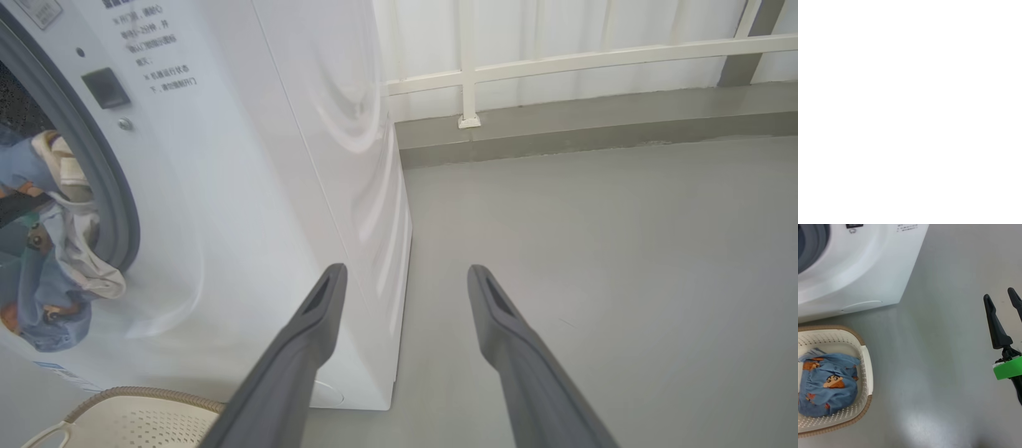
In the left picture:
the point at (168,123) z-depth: 7 inches.
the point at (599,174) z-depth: 31 inches.
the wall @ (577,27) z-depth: 32 inches.
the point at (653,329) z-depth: 18 inches.
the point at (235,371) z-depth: 15 inches.
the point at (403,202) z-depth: 25 inches.
